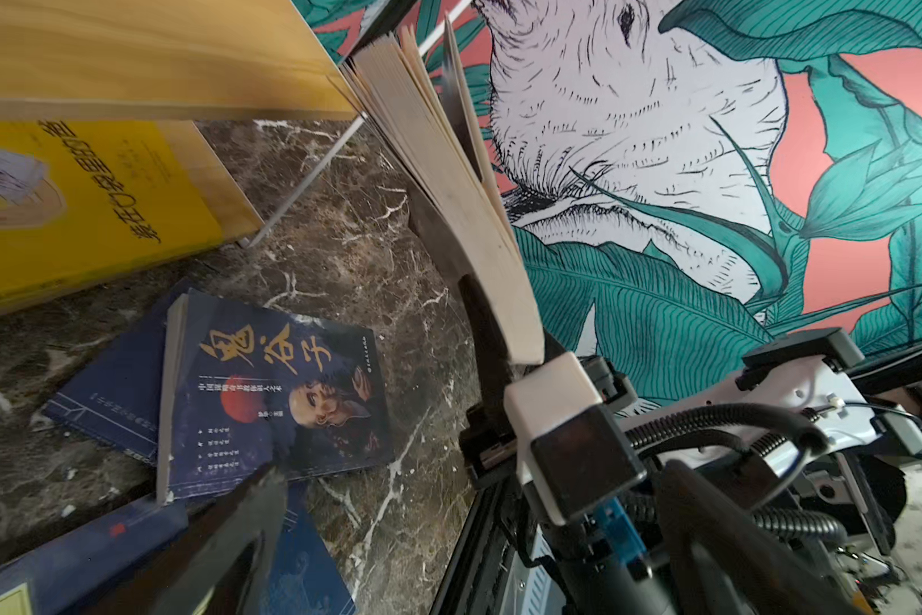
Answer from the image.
How far ahead of your fingertips is the dark book at (272,384), counting only the way the gripper faces?
a: 405 millimeters
b: 205 millimeters
-> b
how much further does the gripper need to advance to be level with the yellow book at (68,204)
a: 205 millimeters
b: 131 millimeters
-> a
Relative to the gripper, how far over to the left or right is the dark book at (272,384)?
a: 174 millimeters to the right
b: 174 millimeters to the left
-> b
What's the lateral misalignment of the yellow book at (68,204) relative to the jaws?
a: 284 millimeters to the left
b: 284 millimeters to the right
-> a
